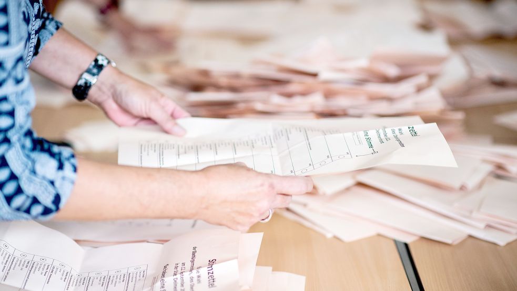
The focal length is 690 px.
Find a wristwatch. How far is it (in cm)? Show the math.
Location: (90, 77)
Edges: (75, 97), (105, 57)
Size in pixels = sqrt((105 - 75)^2 + (97 - 57)^2) = 50 px
Actual size ≈ 6.2 cm
Distance from the camera = focal length * actual size / size in pixels = 690 * 6.2 / 50 = 85.6 cm
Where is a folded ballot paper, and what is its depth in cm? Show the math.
Location: (289, 146)
Edges: (118, 148), (447, 146)
Size in pixels = sqrt((447 - 118)^2 + (148 - 146)^2) = 329 px
Actual size ≈ 37.4 cm
Distance from the camera = focal length * actual size / size in pixels = 690 * 37.4 / 329 = 78.4 cm
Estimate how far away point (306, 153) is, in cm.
76.8
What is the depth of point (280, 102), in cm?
98.0
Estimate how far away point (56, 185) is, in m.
0.629
